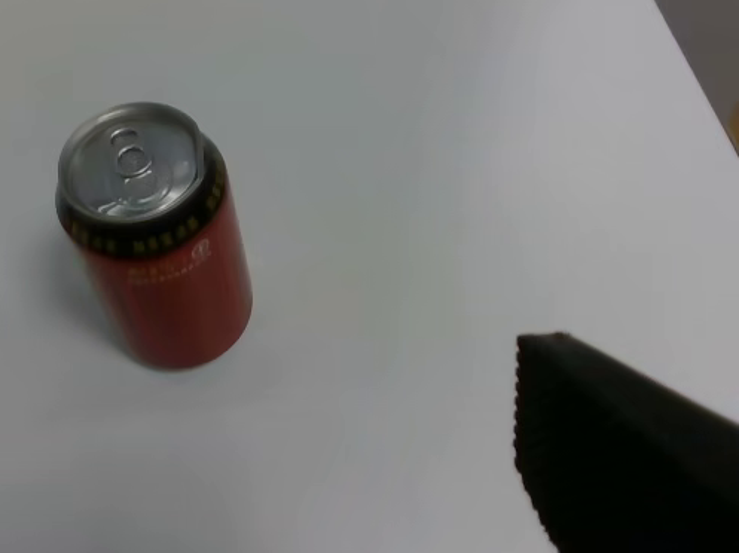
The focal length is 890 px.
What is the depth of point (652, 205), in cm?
38.4
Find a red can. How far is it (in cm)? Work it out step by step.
Location: (142, 198)
Opposite edges: (89, 271), (231, 197)
Size in the image = sqrt((231 - 89)^2 + (271 - 197)^2) = 160 px
True size ≈ 5.2 cm
Distance = focal length * true size / size in the image = 890 * 5.2 / 160 = 28.9 cm
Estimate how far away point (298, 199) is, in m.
0.40
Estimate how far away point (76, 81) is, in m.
0.46
